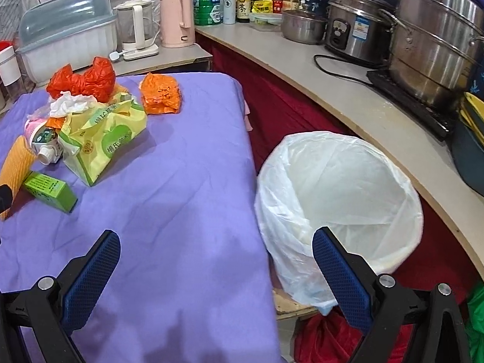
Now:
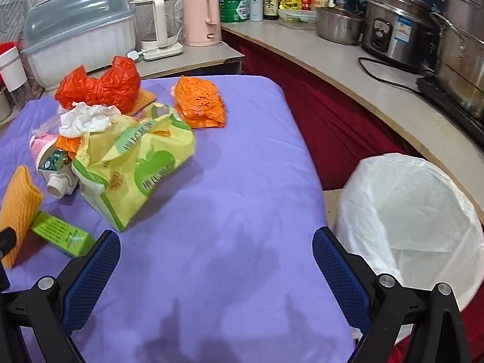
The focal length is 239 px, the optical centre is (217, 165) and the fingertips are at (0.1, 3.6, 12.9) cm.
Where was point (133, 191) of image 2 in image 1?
[100, 154]
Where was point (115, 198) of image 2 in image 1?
[87, 160]
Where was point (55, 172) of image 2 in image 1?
[45, 144]
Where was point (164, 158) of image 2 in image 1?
[123, 130]
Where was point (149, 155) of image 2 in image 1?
[112, 128]
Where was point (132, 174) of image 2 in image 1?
[100, 142]
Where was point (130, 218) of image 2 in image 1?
[97, 175]
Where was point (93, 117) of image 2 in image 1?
[75, 103]
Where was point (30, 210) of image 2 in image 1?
[24, 168]
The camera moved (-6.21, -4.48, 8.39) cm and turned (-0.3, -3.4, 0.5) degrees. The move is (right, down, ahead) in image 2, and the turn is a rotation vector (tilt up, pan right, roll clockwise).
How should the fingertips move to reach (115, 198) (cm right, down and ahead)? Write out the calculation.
In image 1: (87, 160)
Lens distortion: too large to triangulate
Estimated depth ≈ 23.8 cm
Right of the camera ≈ -11.0 cm
Down from the camera ≈ 3.5 cm
Offset = (right, down, depth) − fingertips = (-11.0, 3.5, 23.8) − (0.1, 3.6, 12.9) = (-11.1, -0.1, 10.9) cm
Is that point where the fingertips would close? no
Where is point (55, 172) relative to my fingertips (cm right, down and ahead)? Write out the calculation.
In image 1: (45, 144)
Lens distortion: too large to triangulate
Estimated depth ≈ 25.8 cm
Right of the camera ≈ -21.0 cm
Down from the camera ≈ 0.9 cm
Offset = (right, down, depth) − fingertips = (-21.0, 0.9, 25.8) − (0.1, 3.6, 12.9) = (-21.1, -2.7, 12.9) cm
Is that point where the fingertips would close? no
